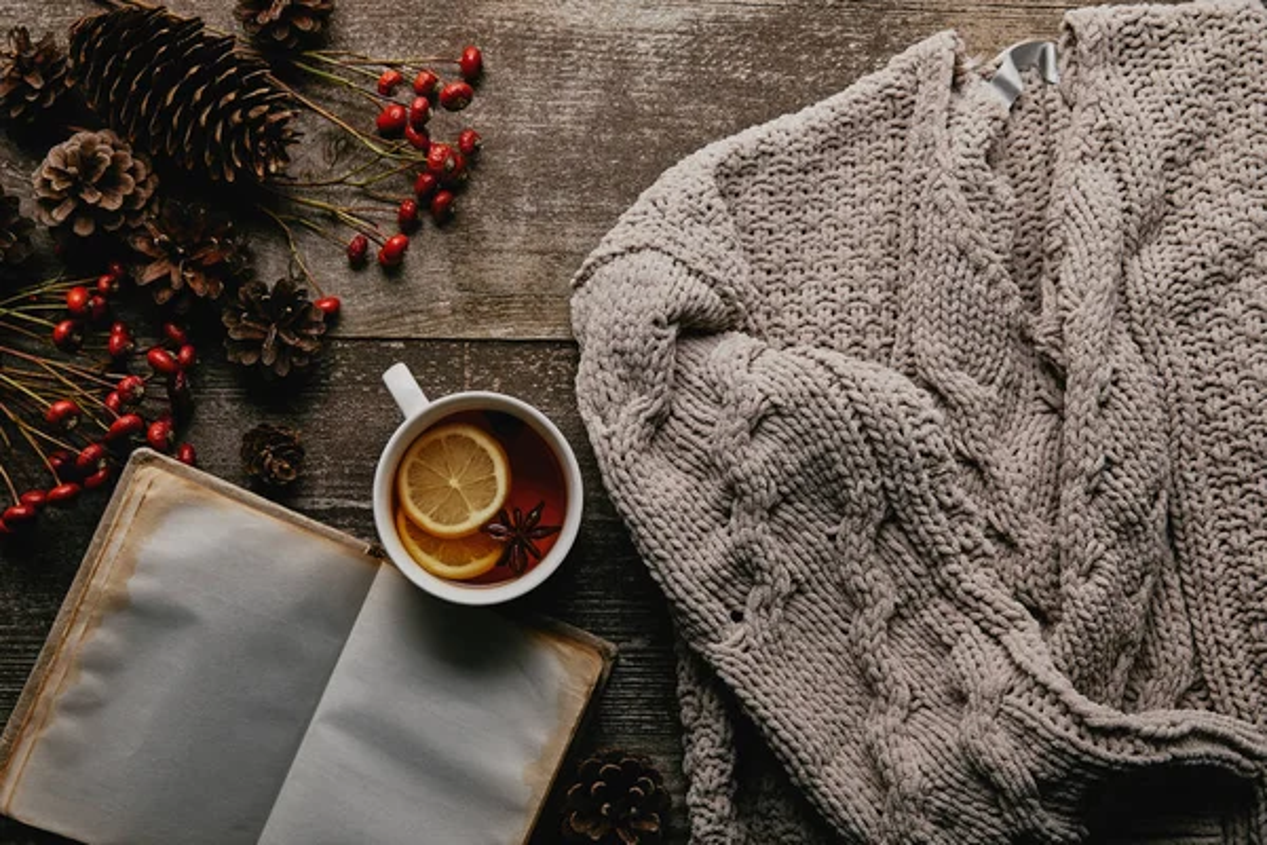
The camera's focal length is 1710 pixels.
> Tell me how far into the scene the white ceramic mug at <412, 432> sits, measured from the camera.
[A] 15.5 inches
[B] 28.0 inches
B
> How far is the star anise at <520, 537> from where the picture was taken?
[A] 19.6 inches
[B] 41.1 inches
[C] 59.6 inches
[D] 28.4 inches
D
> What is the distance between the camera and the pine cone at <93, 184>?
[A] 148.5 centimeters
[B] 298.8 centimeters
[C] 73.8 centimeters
C
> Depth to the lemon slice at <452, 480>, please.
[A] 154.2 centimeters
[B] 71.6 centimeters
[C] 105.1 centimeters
B
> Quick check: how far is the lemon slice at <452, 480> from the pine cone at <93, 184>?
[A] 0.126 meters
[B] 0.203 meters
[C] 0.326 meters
B
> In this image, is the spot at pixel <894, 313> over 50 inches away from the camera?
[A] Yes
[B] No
B
